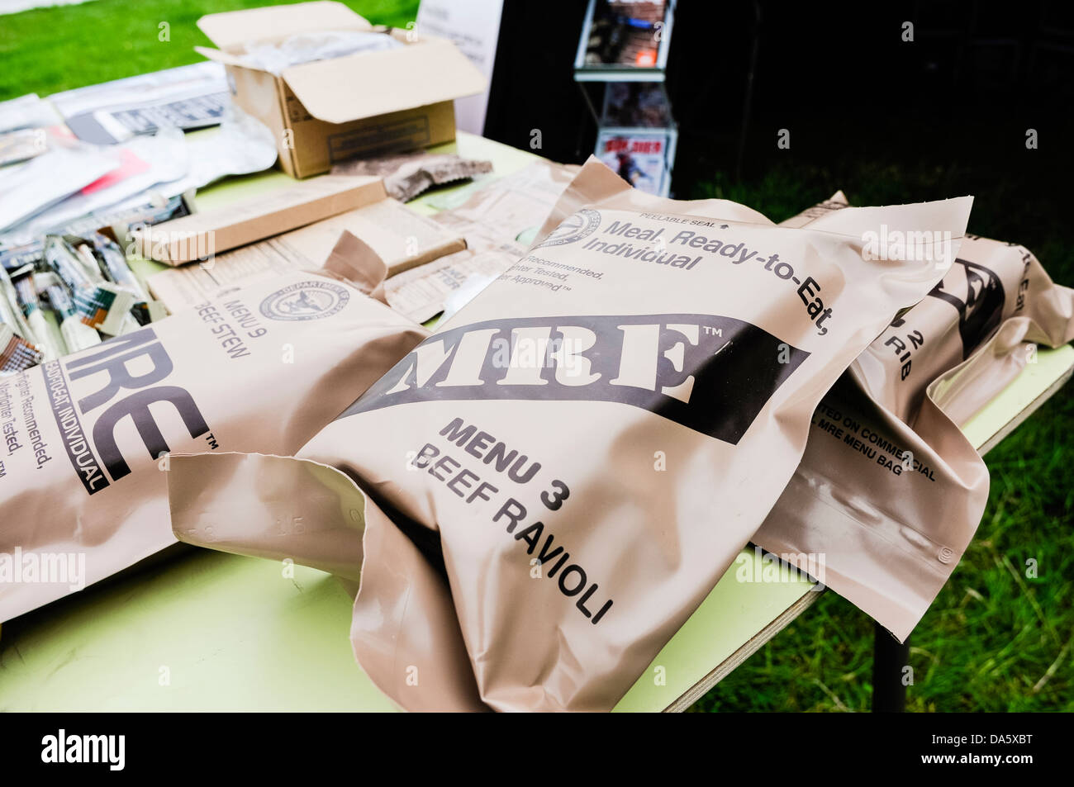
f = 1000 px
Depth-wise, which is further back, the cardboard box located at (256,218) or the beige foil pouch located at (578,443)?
The cardboard box

